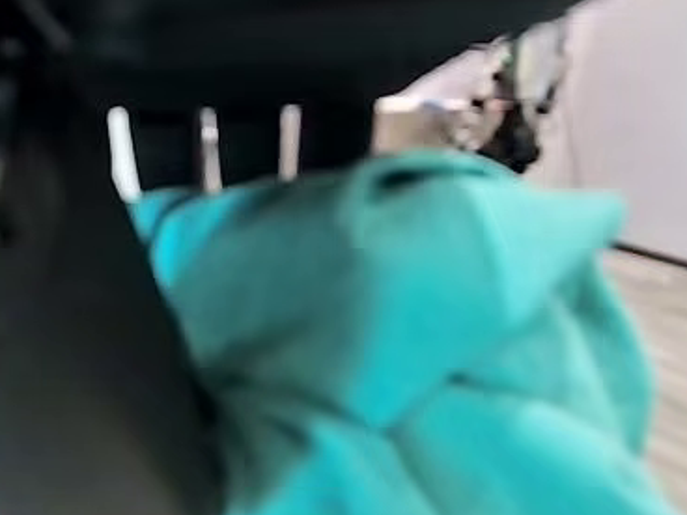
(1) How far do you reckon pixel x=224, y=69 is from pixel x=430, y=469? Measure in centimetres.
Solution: 6.8
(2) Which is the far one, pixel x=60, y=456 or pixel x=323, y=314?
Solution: pixel x=323, y=314
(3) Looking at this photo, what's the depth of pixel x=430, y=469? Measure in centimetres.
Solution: 9.3
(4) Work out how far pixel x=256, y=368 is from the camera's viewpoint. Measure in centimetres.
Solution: 9.1
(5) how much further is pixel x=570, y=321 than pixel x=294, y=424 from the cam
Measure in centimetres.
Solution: 2.1
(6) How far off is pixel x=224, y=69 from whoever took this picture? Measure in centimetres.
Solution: 7.0
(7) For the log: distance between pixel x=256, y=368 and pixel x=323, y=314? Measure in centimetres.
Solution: 1.4
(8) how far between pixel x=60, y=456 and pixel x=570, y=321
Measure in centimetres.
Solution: 8.7
